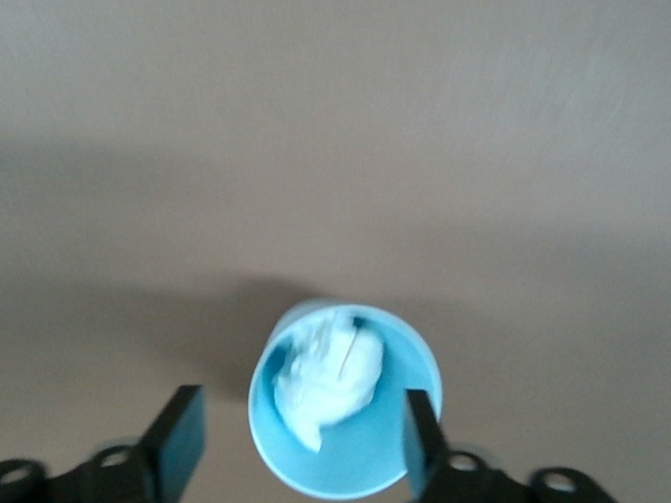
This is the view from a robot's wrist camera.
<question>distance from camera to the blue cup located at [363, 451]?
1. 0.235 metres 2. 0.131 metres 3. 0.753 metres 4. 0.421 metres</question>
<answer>1.</answer>
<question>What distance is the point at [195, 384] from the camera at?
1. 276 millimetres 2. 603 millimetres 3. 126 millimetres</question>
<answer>1.</answer>
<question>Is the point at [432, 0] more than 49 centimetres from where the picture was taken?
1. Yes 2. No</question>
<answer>2.</answer>
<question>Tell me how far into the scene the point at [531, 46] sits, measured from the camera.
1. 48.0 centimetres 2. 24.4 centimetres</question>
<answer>2.</answer>
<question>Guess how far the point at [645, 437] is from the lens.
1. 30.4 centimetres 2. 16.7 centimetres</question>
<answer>1.</answer>
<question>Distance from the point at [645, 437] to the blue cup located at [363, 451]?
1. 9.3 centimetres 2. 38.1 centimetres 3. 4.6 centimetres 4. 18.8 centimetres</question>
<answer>4.</answer>
